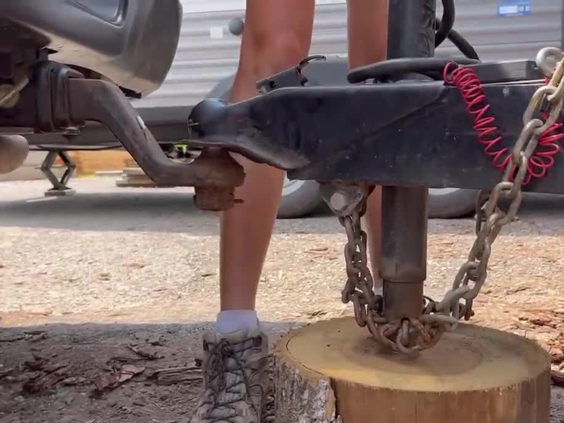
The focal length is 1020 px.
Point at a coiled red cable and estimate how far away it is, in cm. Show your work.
Pixel: (492, 129)
Endpoints: (443, 72), (547, 168)
Apparent size = sqrt((547 - 443)**2 + (168 - 72)**2) = 142 px
True size ~ 16.4 cm
Depth = focal length * true size / apparent size = 1020 * 16.4 / 142 = 117.8 cm
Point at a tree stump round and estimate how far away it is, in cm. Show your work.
Pixel: (409, 389)
Endpoints: (276, 387), (548, 394)
Apparent size = sqrt((548 - 276)**2 + (394 - 387)**2) = 272 px
True size ~ 36.9 cm
Depth = focal length * true size / apparent size = 1020 * 36.9 / 272 = 138.4 cm
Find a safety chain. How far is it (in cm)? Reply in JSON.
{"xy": [487, 213], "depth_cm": 119.8}
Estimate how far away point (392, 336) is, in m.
1.418
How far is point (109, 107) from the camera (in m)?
1.474
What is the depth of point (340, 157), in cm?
127.1
